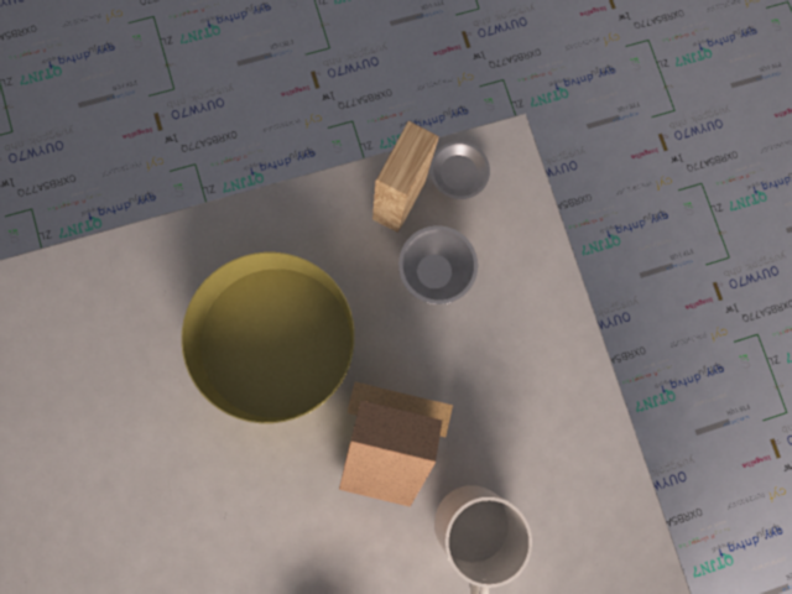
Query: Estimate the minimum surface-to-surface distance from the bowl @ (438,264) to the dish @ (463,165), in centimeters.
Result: 5.4 centimetres
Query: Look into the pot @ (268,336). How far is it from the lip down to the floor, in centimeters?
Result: 7.6 centimetres
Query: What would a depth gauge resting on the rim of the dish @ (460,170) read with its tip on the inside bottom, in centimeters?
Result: 1.0 centimetres
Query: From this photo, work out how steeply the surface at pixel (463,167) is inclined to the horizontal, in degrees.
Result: 0 degrees
